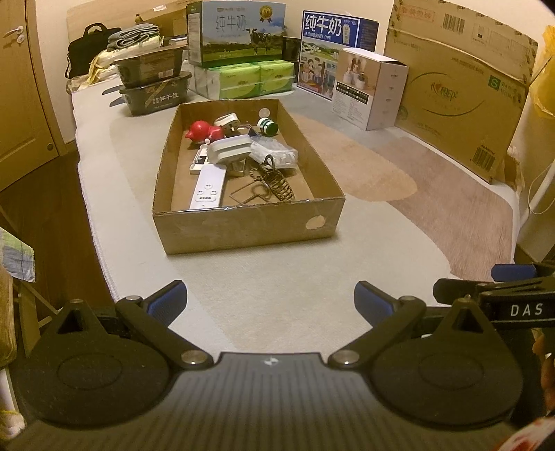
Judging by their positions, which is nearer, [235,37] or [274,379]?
[274,379]

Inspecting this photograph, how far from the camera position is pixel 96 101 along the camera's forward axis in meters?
0.723

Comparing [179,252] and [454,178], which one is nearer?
[179,252]

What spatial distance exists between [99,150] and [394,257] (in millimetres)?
606

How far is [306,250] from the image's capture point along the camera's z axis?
31.2 cm

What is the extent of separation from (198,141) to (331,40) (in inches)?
19.98

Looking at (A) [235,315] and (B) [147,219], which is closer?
(A) [235,315]

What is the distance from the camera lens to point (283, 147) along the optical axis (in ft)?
1.334

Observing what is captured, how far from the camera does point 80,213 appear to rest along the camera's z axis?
3.431ft

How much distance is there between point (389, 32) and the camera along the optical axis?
1.656ft

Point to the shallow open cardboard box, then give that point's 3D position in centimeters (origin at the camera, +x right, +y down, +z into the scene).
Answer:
[242, 228], at (-3.1, 1.0, 28.6)

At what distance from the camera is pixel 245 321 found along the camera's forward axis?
0.245m

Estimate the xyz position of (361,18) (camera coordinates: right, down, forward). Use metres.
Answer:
(0.239, -0.527, 0.493)

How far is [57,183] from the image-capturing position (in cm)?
118.3

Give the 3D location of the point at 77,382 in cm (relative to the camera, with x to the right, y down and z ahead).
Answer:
(-4.5, 3.8, 3.9)

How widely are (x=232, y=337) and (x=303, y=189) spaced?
0.801 ft

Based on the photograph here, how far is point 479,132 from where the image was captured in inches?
17.42

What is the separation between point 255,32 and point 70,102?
1402 mm
